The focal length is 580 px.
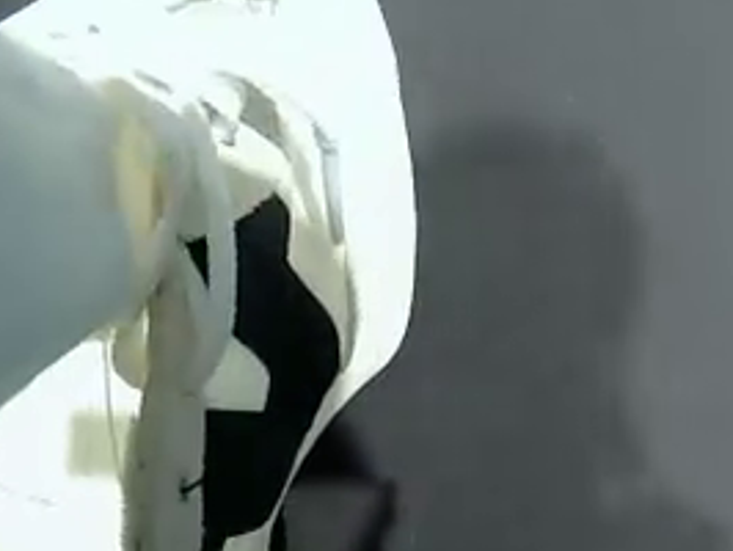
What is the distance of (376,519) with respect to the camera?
193 mm

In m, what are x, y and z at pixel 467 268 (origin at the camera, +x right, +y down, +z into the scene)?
(0.036, -0.003, 0.207)

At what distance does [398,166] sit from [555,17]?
0.11m

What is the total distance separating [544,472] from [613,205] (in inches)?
4.15

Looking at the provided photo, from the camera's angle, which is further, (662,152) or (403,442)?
(662,152)

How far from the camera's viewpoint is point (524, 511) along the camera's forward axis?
0.20 metres

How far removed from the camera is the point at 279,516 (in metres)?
0.19

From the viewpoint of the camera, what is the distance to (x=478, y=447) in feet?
0.66

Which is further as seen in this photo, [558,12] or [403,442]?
[558,12]

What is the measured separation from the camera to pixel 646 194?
226mm

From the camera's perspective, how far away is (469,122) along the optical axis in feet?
0.69

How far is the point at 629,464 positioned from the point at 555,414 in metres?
0.04

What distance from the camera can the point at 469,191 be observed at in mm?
209

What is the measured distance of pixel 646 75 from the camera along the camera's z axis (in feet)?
0.76

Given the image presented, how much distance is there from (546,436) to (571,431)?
0.45 inches

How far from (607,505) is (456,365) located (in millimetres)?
91

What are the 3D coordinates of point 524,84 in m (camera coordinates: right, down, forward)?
(0.066, -0.075, 0.218)

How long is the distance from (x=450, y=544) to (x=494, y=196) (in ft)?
0.41

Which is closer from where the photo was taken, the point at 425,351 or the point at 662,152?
the point at 425,351

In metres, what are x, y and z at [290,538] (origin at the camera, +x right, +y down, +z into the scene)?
(-0.023, 0.090, 0.187)

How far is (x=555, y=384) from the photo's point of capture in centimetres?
21.0
